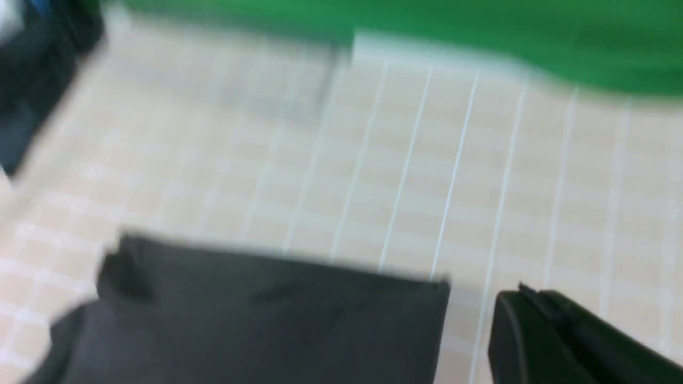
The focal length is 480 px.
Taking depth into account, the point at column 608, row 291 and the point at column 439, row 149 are 20.0 centimetres apart.
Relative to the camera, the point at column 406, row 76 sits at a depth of 54.2 centimetres.
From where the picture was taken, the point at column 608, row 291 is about 42.0 centimetres away.
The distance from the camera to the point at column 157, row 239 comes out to 49.9 centimetres.
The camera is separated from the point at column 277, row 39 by 59.0 centimetres.
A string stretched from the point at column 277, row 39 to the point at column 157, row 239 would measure 27.6 centimetres.
